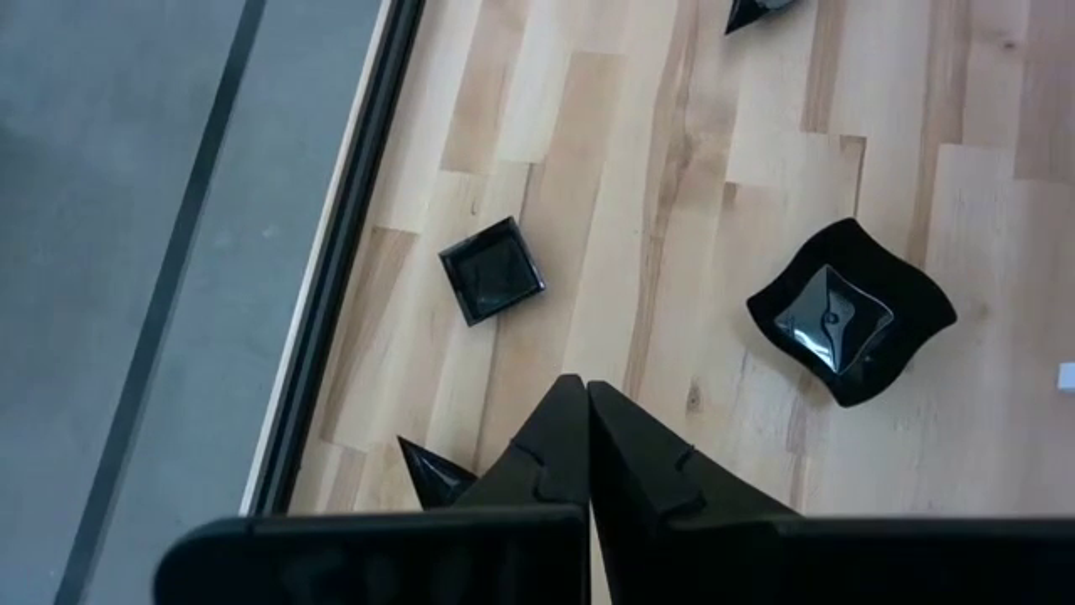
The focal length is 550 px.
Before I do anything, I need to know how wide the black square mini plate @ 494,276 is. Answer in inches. Around 2.4 inches
